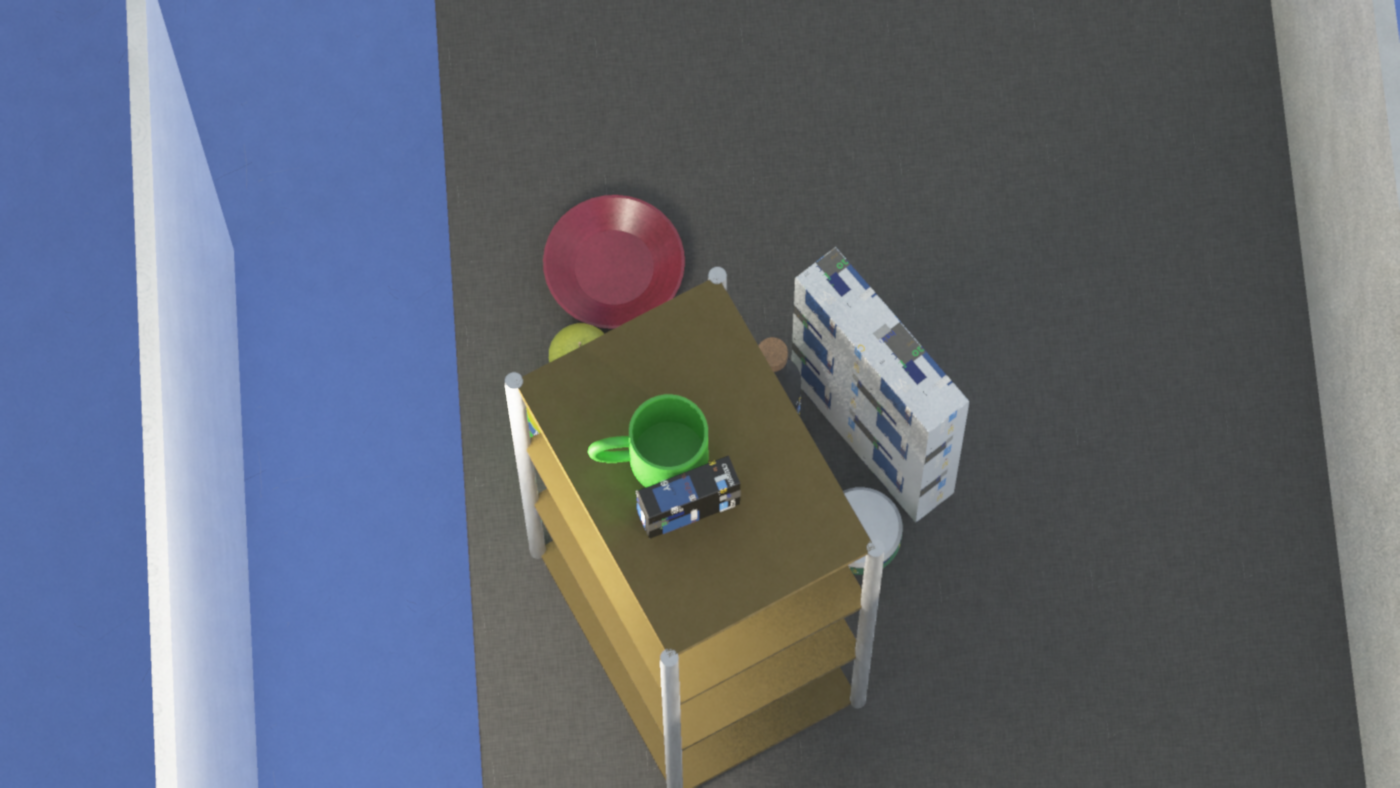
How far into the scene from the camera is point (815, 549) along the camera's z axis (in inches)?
159.55

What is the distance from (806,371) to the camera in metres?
4.622

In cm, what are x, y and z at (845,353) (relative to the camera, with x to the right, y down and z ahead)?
(14.2, -4.0, 443.0)

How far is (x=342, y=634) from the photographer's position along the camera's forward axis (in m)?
5.443

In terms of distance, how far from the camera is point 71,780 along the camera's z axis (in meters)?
5.390

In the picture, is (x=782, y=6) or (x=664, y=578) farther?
(x=782, y=6)

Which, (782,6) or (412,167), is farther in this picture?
(412,167)

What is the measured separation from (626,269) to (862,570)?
16.12 inches

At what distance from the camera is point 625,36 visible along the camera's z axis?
4814 mm

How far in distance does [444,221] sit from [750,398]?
1.565m

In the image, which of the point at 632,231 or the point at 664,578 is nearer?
the point at 664,578

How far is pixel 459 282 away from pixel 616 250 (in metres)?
0.167

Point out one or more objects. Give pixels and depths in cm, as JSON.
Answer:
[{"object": "box", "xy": [877, 385], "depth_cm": 440.4}]

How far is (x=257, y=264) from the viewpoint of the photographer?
5587 mm

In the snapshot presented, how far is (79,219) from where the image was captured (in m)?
5.606

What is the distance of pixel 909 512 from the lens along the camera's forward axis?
15.230 feet

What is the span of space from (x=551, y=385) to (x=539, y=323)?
620mm

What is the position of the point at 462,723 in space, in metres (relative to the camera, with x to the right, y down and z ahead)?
(-0.283, 0.393, 5.409)
